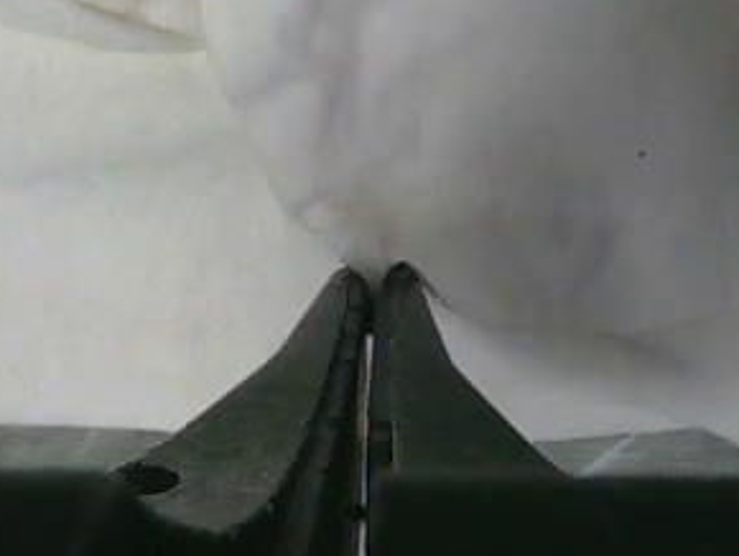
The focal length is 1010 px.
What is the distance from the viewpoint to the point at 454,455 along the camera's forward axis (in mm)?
82

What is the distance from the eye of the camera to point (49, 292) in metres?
0.162

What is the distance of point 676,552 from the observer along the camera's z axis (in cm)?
3.3

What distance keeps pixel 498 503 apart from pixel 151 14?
100mm

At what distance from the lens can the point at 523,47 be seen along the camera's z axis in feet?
0.421

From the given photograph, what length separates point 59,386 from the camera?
0.173 m

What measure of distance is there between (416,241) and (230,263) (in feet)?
0.099

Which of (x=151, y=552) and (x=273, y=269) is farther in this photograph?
(x=273, y=269)

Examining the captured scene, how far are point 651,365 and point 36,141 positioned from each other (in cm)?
9.8

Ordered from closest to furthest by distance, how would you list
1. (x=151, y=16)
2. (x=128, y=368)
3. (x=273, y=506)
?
(x=273, y=506), (x=151, y=16), (x=128, y=368)

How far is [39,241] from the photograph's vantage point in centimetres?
15.6

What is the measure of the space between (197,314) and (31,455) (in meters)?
0.062

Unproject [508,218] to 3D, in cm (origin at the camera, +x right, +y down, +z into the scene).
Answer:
(2.0, -0.9, 14.3)

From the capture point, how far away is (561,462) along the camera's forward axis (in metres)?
0.196

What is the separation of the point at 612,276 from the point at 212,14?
0.070 m

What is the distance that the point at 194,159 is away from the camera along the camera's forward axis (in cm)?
14.4

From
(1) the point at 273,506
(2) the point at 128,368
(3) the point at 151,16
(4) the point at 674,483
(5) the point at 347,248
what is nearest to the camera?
(4) the point at 674,483

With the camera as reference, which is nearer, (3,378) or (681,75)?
(681,75)

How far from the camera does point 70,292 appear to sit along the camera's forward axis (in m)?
0.162

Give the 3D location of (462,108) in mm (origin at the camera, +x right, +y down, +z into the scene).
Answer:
(13, -23, 133)

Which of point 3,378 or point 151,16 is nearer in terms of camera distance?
point 151,16

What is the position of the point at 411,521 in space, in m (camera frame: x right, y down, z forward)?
(0.001, 0.008, 0.034)

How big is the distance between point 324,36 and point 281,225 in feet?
0.125
